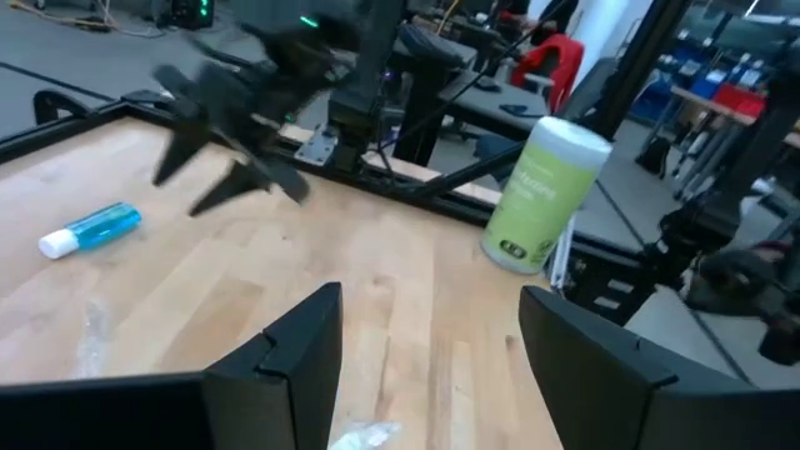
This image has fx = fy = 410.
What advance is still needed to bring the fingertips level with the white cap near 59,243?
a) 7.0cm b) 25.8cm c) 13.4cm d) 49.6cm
b
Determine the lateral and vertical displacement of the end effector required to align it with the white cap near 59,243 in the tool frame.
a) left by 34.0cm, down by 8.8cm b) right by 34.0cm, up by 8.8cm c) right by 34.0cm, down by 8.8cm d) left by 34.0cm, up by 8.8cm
a
